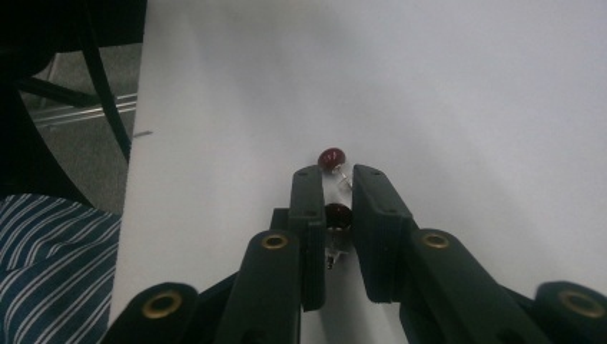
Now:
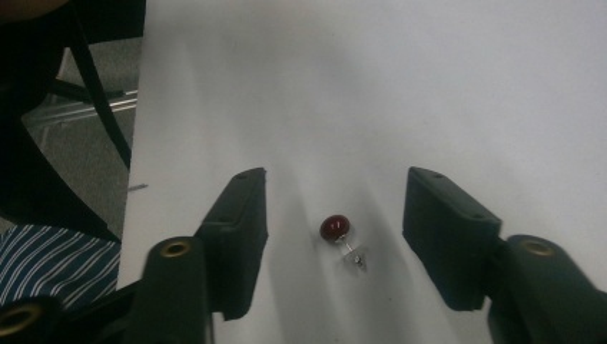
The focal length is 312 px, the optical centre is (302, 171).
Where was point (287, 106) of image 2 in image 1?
[284, 66]
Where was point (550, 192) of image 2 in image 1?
[524, 134]
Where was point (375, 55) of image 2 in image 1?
[365, 25]
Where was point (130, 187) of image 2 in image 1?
[135, 134]
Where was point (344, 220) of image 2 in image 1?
[340, 151]
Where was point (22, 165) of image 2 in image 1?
[19, 141]
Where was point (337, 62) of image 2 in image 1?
[330, 30]
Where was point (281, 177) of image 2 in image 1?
[279, 123]
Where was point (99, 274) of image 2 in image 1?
[98, 239]
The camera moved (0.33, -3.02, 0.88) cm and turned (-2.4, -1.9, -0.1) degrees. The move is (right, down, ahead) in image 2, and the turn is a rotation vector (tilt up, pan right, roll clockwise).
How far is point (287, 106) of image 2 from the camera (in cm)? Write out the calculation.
Match in image 1: (284, 66)
Lens distortion: small
Without the rotation = (284, 66) rotated by (2.4, 1.9, 0.1) degrees = (294, 51)
Parallax in y = 51 - 106 = -55 px
Pixels from centre = 51 - 171 = -120 px
Depth = (focal length * move down - pixels from centre * move ahead) / parallax = (312 * (-3.02) - (-120) * 0.88) / (-55) = (-942.24 - (-105.6)) / (-55) = -836.64 / (-55) = 15.2 cm
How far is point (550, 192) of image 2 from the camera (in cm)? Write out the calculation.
Match in image 1: (524, 134)
Lens distortion: small
Without the rotation = (524, 134) rotated by (2.4, 1.9, 0.1) degrees = (541, 120)
Parallax in y = 120 - 192 = -72 px
Pixels from centre = 120 - 171 = -51 px
Depth = (focal length * move down - pixels from centre * move ahead) / parallax = (312 * (-3.02) - (-51) * 0.88) / (-72) = (-942.24 - (-44.88)) / (-72) = -897.36 / (-72) = 12.5 cm
